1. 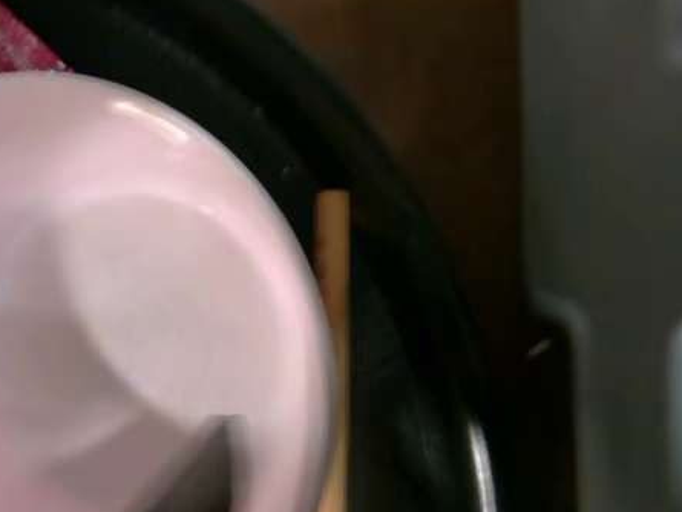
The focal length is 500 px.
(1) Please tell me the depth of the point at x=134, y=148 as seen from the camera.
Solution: The photo places the point at x=134, y=148 at a depth of 0.137 m.
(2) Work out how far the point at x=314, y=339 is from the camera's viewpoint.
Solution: From where the picture was taken, the point at x=314, y=339 is about 0.138 m away.
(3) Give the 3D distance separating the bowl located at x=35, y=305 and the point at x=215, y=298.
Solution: The segment joining the bowl located at x=35, y=305 and the point at x=215, y=298 has a length of 0.056 m.
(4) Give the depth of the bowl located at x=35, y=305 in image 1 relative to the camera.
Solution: Measured from the camera, the bowl located at x=35, y=305 in image 1 is 0.141 m away.
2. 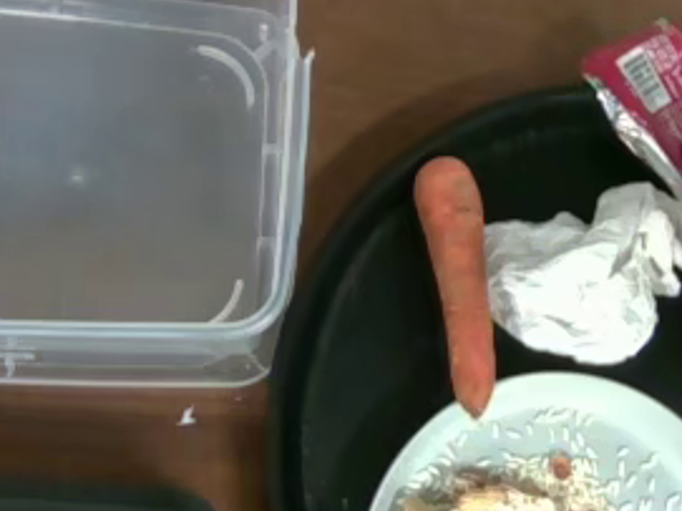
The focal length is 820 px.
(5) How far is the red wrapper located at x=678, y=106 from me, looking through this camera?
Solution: Judging by eye, the red wrapper located at x=678, y=106 is 0.404 m from the camera.
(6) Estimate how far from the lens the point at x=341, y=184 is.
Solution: The camera is separated from the point at x=341, y=184 by 0.414 m.
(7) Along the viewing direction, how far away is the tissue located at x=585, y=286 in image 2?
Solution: The depth of the tissue located at x=585, y=286 in image 2 is 0.373 m.
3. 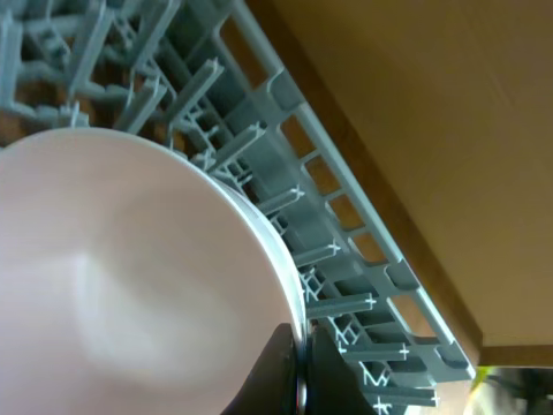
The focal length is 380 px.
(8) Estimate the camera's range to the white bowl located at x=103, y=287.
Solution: The estimated depth of the white bowl located at x=103, y=287 from the camera is 0.155 m.
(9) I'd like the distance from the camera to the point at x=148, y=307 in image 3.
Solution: The camera sees the point at x=148, y=307 in image 3 at a depth of 0.157 m.
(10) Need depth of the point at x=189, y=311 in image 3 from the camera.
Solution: The point at x=189, y=311 in image 3 appears at a camera distance of 0.156 m.
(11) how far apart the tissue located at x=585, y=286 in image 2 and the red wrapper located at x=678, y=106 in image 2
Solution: The tissue located at x=585, y=286 in image 2 and the red wrapper located at x=678, y=106 in image 2 are 0.112 m apart.
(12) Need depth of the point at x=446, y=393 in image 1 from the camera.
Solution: Judging by eye, the point at x=446, y=393 in image 1 is 0.132 m from the camera.
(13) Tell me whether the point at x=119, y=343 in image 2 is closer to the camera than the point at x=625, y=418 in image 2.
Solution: Yes.
